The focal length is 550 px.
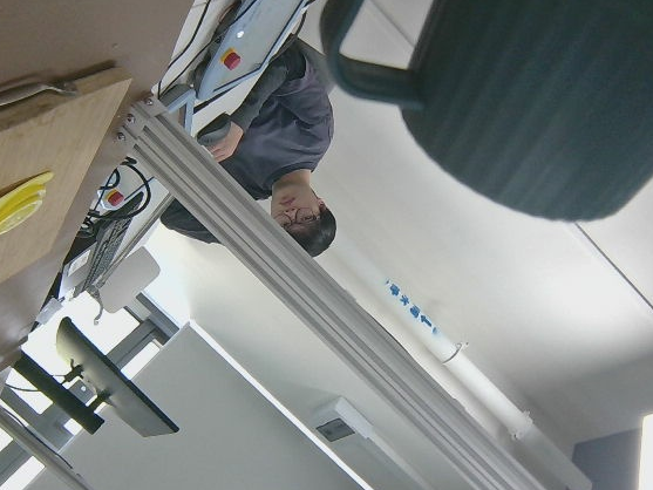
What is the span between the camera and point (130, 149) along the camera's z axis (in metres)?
0.608

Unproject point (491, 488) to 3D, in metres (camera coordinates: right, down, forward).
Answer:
(0.193, 0.285, 0.625)

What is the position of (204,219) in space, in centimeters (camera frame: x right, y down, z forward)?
(-13.5, -2.8, 61.1)

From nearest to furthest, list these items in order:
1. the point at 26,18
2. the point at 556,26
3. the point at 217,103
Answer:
1. the point at 556,26
2. the point at 26,18
3. the point at 217,103

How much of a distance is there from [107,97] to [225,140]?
92.5cm

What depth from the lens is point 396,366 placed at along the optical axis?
599 mm

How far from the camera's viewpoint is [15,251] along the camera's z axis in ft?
2.006

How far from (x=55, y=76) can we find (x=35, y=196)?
12.8 centimetres

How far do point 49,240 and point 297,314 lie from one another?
0.324 meters

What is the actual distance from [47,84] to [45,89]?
0.015 metres

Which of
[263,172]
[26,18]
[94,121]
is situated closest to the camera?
[26,18]

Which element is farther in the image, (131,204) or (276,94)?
(276,94)

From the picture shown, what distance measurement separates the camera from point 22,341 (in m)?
1.089

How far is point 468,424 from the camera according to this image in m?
0.617

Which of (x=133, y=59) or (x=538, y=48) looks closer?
(x=538, y=48)

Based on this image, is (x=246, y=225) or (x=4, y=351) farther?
(x=4, y=351)

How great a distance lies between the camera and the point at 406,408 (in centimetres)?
61.9

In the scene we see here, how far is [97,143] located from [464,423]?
0.497 m

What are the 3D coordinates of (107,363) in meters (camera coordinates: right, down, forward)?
(-0.428, 0.233, 1.068)

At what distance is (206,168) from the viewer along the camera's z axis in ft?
1.922

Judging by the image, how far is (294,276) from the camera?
59.3cm

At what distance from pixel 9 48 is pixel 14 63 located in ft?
0.059

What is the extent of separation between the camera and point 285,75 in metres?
1.486
